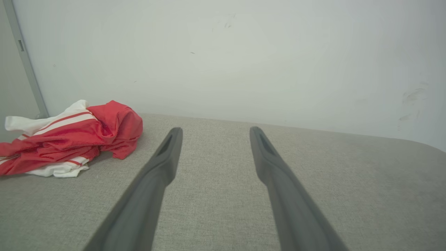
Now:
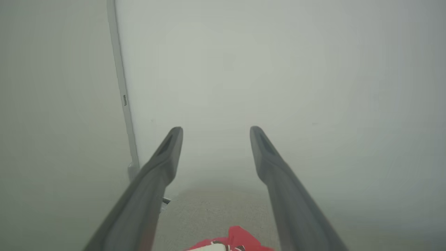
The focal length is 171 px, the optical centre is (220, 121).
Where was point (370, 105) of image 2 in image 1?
[225, 34]
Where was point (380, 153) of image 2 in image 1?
[239, 72]
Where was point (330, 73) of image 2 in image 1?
[194, 10]
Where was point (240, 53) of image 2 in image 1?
out of view
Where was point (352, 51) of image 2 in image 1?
out of view
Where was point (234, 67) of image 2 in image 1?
[120, 8]
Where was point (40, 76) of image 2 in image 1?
out of view
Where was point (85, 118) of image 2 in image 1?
out of view
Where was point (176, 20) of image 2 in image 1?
out of view
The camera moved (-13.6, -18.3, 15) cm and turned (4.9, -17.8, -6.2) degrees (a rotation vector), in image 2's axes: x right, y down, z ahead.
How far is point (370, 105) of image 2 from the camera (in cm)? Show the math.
Match in image 1: (225, 34)
Lens distortion: too large to triangulate
Depth ≈ 37.9 cm
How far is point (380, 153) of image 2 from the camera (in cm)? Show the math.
Match in image 1: (239, 72)
Lens distortion: too large to triangulate
Depth ≈ 40.4 cm
